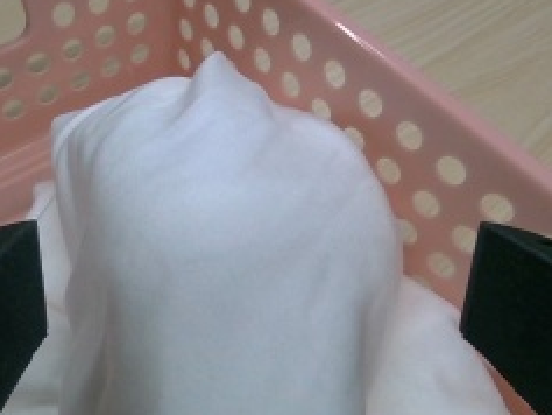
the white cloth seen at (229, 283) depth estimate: 10.4 cm
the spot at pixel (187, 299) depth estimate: 10.0 cm
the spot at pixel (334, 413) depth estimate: 9.8 cm
